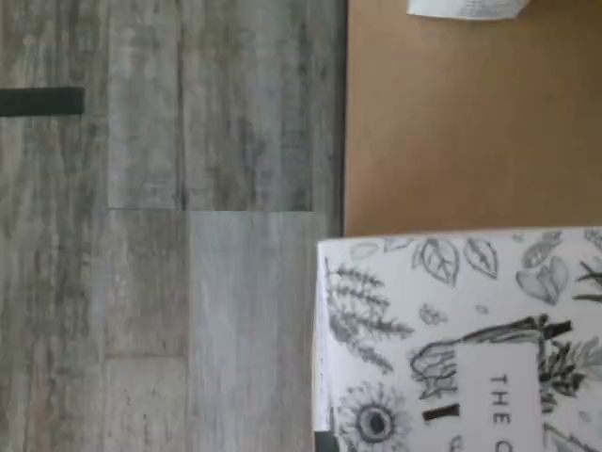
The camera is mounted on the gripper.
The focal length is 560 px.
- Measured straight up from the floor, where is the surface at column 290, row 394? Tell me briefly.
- Its height is 0.0 centimetres.
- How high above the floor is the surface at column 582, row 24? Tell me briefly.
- It's 7.6 centimetres up.
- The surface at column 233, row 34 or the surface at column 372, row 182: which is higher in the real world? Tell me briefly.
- The surface at column 372, row 182 is higher.
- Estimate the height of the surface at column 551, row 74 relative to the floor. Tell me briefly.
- It's 7.5 centimetres up.
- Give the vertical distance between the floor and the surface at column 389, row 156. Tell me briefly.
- It's 7.4 centimetres up.
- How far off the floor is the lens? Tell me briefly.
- The camera is at 37.9 centimetres.
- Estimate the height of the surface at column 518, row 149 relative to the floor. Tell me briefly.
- It's 7.5 centimetres up.
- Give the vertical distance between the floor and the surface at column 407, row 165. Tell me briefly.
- It's 7.4 centimetres up.
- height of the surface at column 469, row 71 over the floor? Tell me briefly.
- Its height is 7.5 centimetres.
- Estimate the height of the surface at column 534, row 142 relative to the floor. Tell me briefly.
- Its height is 7.5 centimetres.
